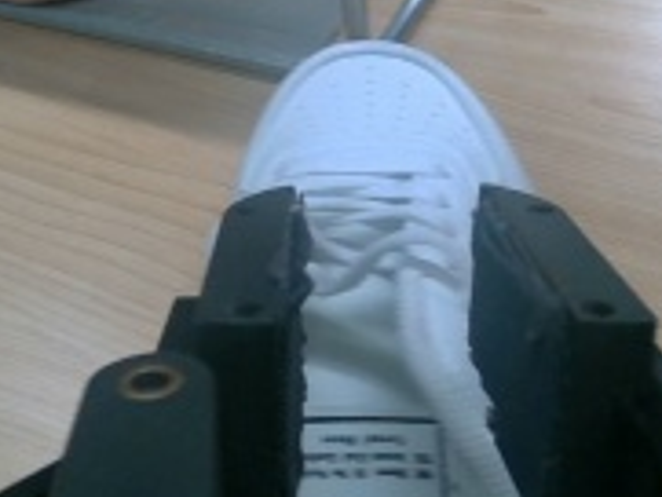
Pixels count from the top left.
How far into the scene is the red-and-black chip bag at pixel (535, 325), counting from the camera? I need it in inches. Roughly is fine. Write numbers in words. no red-and-black chip bag visible
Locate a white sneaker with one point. (378, 319)
